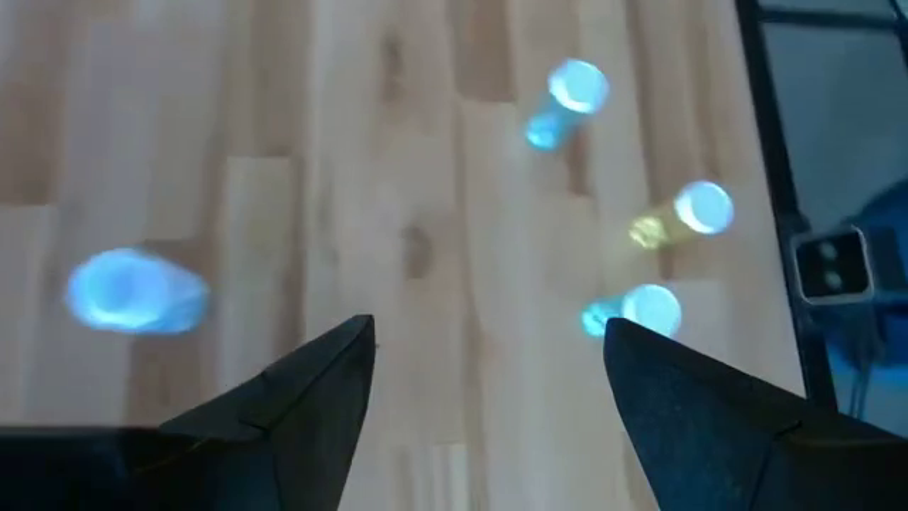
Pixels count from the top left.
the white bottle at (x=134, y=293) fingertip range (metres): 0.16
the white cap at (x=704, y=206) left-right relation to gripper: right
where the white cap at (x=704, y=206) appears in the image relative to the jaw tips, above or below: above
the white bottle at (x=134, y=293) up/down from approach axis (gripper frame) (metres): down 0.02
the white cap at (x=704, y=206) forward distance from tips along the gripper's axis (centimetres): 14
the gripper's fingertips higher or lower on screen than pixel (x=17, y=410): higher
